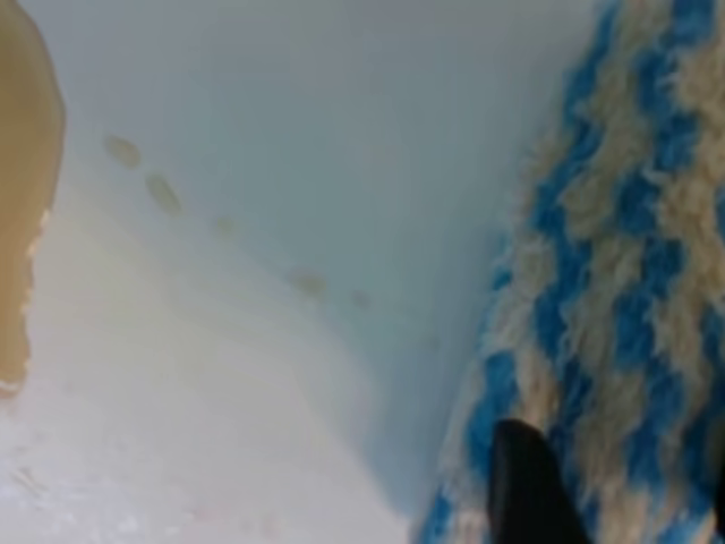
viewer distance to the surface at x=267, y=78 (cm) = 15
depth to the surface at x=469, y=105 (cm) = 14
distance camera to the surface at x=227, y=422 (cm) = 16
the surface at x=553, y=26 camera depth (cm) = 14
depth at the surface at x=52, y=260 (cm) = 16
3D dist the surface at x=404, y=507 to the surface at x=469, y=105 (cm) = 9
